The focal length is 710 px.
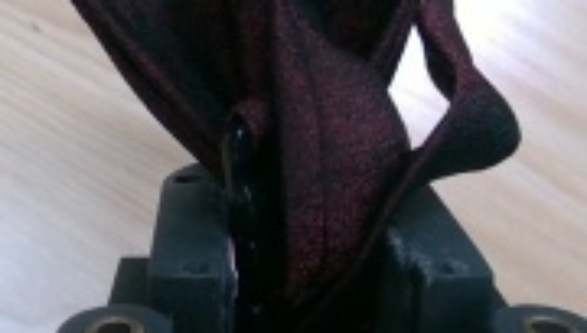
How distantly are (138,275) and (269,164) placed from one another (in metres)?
0.022

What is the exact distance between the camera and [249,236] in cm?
9.2

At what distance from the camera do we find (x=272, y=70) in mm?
91

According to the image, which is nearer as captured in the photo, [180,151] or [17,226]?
[17,226]

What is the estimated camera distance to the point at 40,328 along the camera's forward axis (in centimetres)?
20.3

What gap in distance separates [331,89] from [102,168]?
0.526 ft

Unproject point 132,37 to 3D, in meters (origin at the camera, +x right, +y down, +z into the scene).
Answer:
(-0.022, -0.017, 0.093)

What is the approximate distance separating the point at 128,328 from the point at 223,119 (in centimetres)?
3.3

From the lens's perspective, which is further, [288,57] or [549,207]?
[549,207]

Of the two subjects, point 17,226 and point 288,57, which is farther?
point 17,226

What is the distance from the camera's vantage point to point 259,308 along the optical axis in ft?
0.302

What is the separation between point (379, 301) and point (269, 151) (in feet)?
0.077

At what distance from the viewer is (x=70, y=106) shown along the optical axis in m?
0.241

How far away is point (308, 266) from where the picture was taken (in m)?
0.087

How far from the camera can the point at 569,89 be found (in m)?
0.340

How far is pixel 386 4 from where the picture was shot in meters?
0.096

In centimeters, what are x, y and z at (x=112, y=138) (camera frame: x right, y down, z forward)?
(-6.3, -0.9, 24.1)
